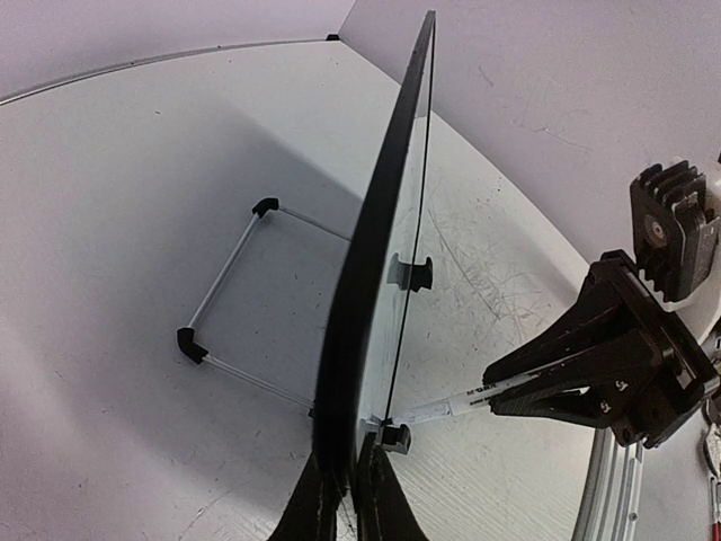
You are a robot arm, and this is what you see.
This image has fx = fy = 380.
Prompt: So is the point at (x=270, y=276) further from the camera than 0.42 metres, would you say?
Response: No

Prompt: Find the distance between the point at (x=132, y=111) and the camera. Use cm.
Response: 32.6 centimetres

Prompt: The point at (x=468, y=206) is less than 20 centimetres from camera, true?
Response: No

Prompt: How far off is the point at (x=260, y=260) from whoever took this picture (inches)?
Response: 11.8 inches

